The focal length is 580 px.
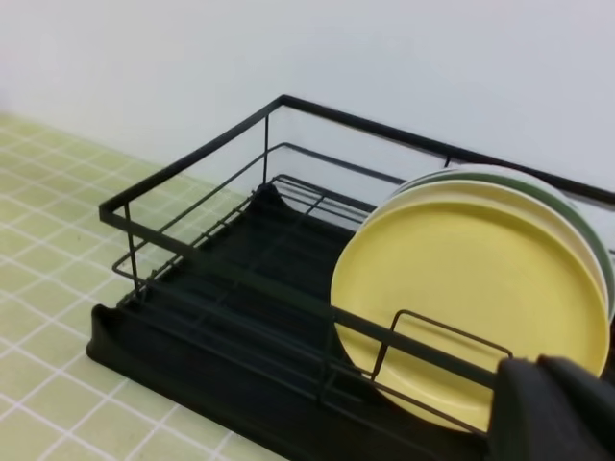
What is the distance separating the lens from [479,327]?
0.430 meters

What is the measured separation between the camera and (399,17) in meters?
0.544

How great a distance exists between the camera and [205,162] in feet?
2.395

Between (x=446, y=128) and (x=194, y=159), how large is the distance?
25.2cm

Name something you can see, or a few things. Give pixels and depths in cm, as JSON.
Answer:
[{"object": "shelf", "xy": [193, 356], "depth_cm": 46.6}, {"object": "plate", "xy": [471, 307], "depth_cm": 42.9}]

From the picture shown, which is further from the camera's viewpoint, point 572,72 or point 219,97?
point 219,97

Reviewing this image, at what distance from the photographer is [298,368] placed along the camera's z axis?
1.571 ft

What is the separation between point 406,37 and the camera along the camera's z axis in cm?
55.0

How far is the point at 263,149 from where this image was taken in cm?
69.9

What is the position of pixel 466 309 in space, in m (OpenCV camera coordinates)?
(0.124, 0.046, 0.431)

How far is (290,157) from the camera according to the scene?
698 millimetres

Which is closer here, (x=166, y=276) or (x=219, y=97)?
(x=166, y=276)

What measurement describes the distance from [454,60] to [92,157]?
1.461ft

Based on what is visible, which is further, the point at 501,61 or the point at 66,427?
the point at 501,61

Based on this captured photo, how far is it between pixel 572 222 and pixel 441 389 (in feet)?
0.519

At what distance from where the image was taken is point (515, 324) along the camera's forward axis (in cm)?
42.0

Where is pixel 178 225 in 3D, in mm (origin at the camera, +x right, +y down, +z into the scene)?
(-130, -24, 636)

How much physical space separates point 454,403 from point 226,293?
0.720 ft
